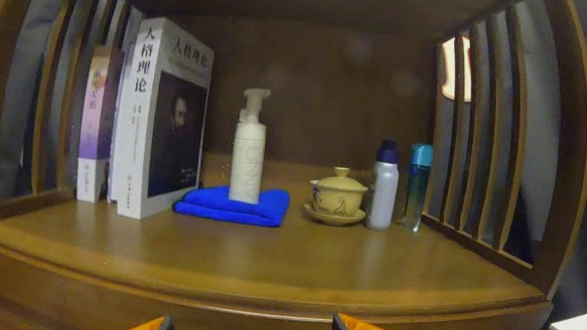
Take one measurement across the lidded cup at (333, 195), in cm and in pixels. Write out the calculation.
Real size ≈ 7.2 cm
Edge pixels: (311, 193), (364, 199)
Apparent size = sqrt((364 - 311)^2 + (199 - 193)^2) = 53 px
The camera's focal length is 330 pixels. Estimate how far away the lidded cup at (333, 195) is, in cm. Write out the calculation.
Depth = focal length * real size / apparent size = 330 * 7.2 / 53 = 44.8 cm
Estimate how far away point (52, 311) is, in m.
0.213
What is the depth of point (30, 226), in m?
0.275
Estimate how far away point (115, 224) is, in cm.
32.9
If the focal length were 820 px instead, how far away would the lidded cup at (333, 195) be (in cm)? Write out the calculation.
Depth = focal length * real size / apparent size = 820 * 7.2 / 53 = 111.4 cm
